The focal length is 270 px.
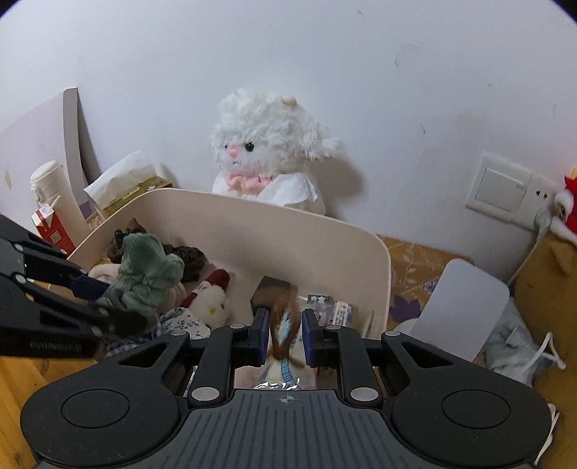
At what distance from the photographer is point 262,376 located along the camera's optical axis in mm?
203

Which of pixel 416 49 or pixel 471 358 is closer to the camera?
pixel 471 358

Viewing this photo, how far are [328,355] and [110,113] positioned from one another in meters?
0.614

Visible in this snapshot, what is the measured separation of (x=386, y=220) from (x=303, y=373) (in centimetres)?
28.9

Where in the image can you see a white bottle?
[51,188]

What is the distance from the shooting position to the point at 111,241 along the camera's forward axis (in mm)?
272

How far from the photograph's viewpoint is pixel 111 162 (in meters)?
0.525

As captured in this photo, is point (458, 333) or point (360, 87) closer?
point (458, 333)

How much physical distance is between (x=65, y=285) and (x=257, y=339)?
16.4 cm

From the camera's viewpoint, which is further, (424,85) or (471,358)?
(424,85)

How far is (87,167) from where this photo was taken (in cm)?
56.5

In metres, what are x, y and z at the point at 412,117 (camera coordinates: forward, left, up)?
(0.283, -0.160, 0.172)

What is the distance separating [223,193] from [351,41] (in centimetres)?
25.0

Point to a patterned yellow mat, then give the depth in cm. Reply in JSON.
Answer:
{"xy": [415, 267], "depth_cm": 36.4}

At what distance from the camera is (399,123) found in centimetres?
29.6

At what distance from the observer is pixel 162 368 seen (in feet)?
0.213

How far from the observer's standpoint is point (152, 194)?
304 millimetres

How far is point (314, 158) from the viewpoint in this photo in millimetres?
290

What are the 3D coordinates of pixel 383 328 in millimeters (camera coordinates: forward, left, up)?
(162, -63, -49)
